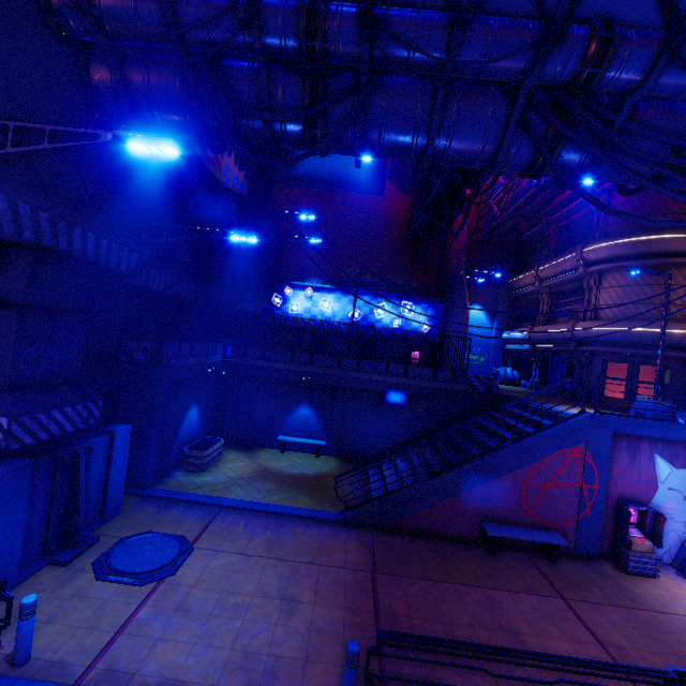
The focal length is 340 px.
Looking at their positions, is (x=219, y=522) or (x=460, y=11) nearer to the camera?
(x=460, y=11)

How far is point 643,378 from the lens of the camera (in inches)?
722

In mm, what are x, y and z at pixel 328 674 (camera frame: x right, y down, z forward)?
(-260, 5958, 6160)

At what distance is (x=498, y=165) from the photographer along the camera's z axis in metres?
7.45

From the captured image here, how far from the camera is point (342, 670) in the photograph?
20.6ft

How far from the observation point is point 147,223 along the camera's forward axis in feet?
31.6

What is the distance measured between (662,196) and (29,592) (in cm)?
2868

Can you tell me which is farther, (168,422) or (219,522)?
(168,422)

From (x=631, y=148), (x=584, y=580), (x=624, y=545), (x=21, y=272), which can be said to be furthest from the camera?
(x=624, y=545)

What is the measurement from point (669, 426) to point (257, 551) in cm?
1343

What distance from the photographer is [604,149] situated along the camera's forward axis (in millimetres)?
6941

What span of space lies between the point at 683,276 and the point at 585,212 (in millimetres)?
7245

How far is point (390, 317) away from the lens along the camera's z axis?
2431cm

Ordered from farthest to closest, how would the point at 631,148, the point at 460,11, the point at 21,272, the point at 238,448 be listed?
the point at 238,448 → the point at 21,272 → the point at 631,148 → the point at 460,11

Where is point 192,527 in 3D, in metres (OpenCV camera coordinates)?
(-4.47, 5.49, 10.19)

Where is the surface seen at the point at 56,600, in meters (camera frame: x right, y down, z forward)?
(-5.88, 5.29, 7.04)

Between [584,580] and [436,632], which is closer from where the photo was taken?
[436,632]

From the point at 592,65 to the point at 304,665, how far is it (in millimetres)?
11902

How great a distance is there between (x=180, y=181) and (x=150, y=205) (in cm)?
330

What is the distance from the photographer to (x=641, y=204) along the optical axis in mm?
18516

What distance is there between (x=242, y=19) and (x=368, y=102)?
8.55 ft

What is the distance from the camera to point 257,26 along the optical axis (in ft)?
19.6

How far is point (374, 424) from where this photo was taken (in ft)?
58.6
